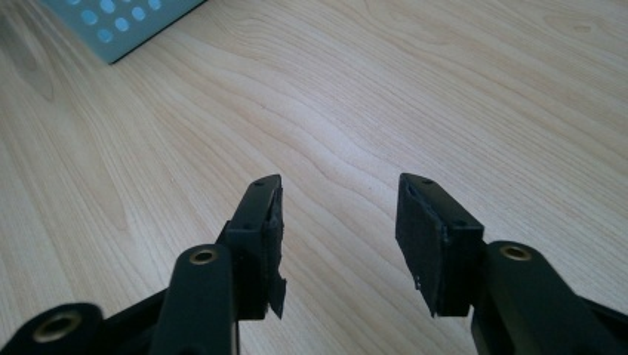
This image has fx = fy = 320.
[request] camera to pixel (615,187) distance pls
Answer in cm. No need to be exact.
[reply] Around 16 centimeters.
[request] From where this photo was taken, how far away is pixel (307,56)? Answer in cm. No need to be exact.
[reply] Around 23 centimeters.
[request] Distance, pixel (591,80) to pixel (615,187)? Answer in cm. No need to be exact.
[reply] Around 7 centimeters.
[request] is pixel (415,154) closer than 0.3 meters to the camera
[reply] Yes.
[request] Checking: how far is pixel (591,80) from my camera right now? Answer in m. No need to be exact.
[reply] Around 0.19 meters.
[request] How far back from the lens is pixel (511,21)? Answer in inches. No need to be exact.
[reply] Around 9 inches.
